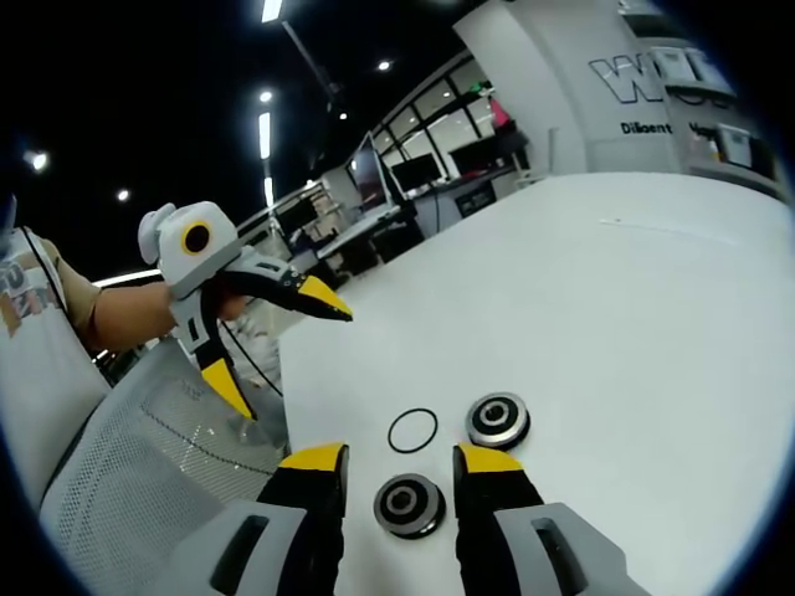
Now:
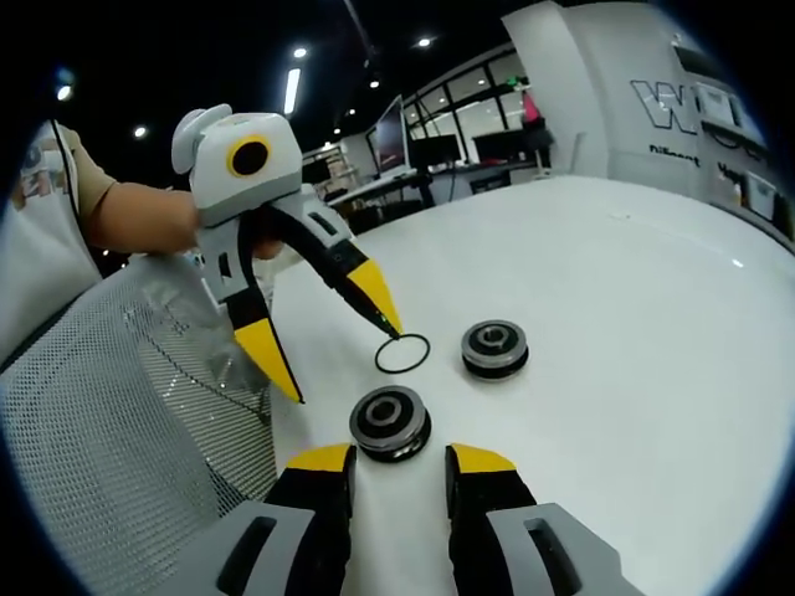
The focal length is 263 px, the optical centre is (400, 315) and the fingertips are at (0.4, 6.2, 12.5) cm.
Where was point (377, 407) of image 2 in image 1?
[395, 497]
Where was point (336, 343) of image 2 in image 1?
[348, 413]
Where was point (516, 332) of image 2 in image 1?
[515, 403]
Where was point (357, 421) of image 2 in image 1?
[379, 509]
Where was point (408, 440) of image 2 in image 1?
[426, 523]
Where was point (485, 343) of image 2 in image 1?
[487, 423]
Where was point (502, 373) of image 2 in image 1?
[506, 447]
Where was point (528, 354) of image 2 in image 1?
[530, 420]
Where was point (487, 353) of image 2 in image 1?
[491, 432]
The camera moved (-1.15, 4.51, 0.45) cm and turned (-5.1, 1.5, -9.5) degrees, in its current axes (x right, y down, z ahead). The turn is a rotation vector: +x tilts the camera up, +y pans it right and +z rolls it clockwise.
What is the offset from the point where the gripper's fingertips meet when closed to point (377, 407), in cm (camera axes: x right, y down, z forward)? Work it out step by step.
In image 1: (395, 497)
Lens distortion: too large to triangulate
Depth ≈ 13.5 cm
Right of the camera ≈ -1.3 cm
Down from the camera ≈ 5.0 cm
Offset = (right, down, depth) − fingertips = (-1.3, 5.0, 13.5) − (0.4, 6.2, 12.5) = (-1.7, -1.2, 1.0) cm
Between the fingers? maybe
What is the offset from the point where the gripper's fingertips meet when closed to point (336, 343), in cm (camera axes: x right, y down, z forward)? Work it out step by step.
In image 1: (348, 413)
Lens distortion: too large to triangulate
Depth ≈ 23.6 cm
Right of the camera ≈ -6.0 cm
Down from the camera ≈ 2.6 cm
Offset = (right, down, depth) − fingertips = (-6.0, 2.6, 23.6) − (0.4, 6.2, 12.5) = (-6.4, -3.6, 11.1) cm
Between the fingers? no
